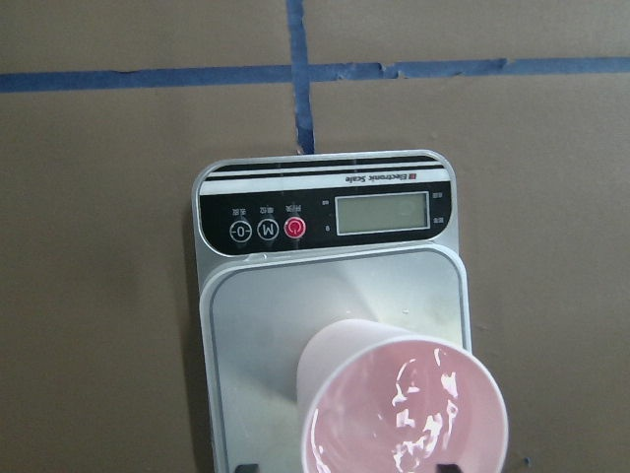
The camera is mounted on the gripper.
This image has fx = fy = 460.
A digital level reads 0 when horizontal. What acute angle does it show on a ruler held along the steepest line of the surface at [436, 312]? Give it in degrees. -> 2 degrees
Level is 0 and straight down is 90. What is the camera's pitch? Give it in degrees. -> 80 degrees
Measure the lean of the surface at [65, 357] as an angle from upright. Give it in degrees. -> 90 degrees
